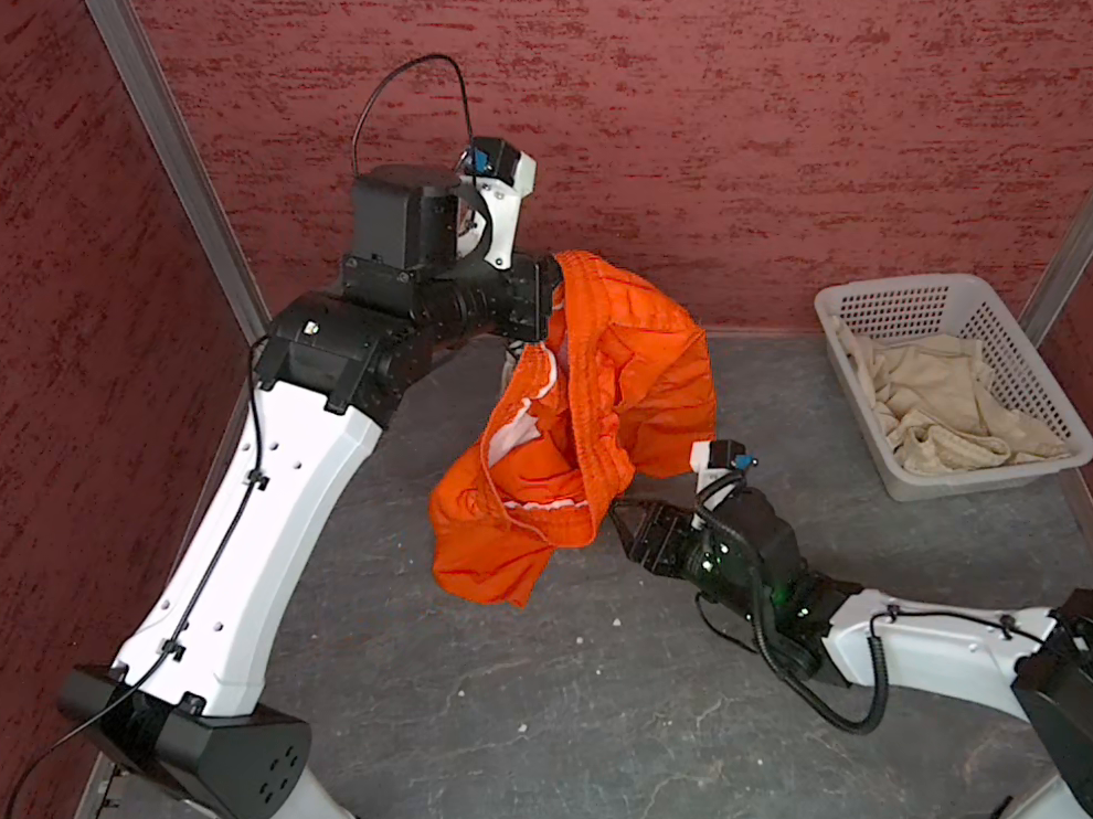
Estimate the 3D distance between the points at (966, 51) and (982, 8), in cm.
5.0
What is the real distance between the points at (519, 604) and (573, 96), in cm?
61.2
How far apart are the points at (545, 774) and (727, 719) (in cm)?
20.2
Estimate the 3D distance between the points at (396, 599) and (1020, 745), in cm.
71.7
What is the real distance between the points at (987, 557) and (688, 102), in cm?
67.7
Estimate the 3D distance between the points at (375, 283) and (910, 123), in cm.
76.3
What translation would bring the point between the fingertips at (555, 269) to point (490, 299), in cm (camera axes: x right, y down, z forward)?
-4.0, 4.2, -11.3
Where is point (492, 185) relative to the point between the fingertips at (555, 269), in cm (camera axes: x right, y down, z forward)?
-3.9, -4.1, -11.4
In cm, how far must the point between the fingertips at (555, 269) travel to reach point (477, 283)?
13.4
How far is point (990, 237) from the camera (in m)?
1.137
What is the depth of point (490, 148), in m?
0.585
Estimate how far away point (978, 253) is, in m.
1.158
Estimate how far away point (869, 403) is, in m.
1.028
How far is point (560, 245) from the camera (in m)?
1.132
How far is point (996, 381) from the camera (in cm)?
113.1
